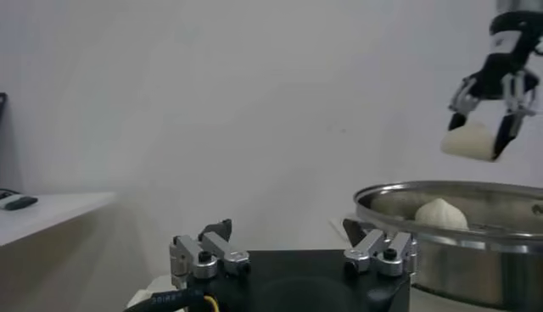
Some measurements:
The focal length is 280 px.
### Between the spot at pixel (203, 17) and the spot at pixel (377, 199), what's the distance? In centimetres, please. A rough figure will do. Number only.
55

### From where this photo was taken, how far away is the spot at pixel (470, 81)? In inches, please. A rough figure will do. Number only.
17

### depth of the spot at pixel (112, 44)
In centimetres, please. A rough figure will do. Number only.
65

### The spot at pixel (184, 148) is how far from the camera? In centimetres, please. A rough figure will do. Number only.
67

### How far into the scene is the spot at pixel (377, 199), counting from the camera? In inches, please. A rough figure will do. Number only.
19

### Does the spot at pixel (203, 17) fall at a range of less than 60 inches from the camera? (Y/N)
Y

